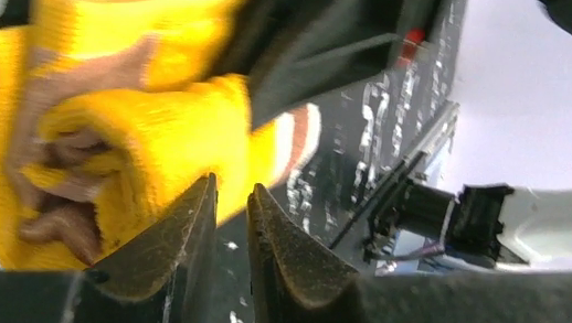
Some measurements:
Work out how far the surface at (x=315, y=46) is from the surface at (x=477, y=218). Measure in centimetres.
43.6 centimetres.

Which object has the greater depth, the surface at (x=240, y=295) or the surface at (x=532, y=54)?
The surface at (x=532, y=54).

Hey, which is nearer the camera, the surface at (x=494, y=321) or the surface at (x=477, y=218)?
The surface at (x=494, y=321).

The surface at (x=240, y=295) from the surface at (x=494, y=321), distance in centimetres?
29.0 centimetres.

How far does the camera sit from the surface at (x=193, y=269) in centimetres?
9.2 centimetres.

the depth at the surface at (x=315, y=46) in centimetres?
18.3 centimetres.

